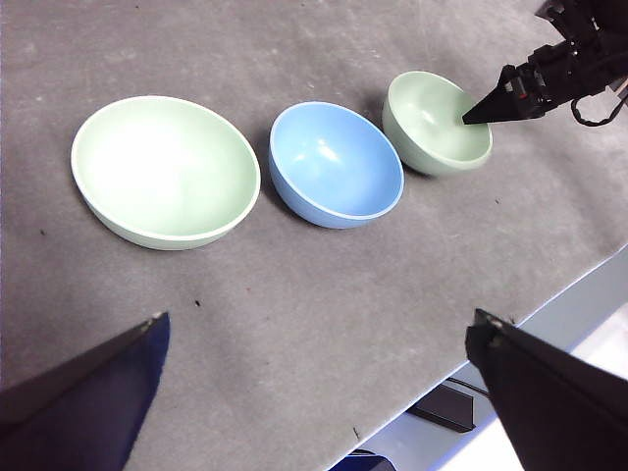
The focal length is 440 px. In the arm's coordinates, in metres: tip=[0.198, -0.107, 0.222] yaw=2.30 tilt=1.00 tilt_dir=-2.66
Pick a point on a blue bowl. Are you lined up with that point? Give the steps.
Blue bowl: pixel (337, 172)
Spot straight below the gripper: (211, 447)
Offset right in the image: about 0.095 m
Offset up in the image: about 0.269 m
Image right, in the arm's axes = (cos(yaw), sin(yaw)) = (cos(2.30), sin(2.30)) = (-0.666, 0.746)
Image up, in the arm's axes = (-sin(yaw), cos(yaw)) = (-0.746, -0.666)
Move = offset right * image right + offset up * image up = 0.095 * (-0.666, 0.746) + 0.269 * (-0.746, -0.666) = (-0.264, -0.108) m
Target = tip + move = (0.198, -0.107) + (-0.264, -0.108) = (-0.066, -0.215) m
Length of the move = sqrt((-0.264)^2 + (-0.108)^2) = 0.285 m
Lined up (within 0.02 m)? 0.285 >= 0.02, so no
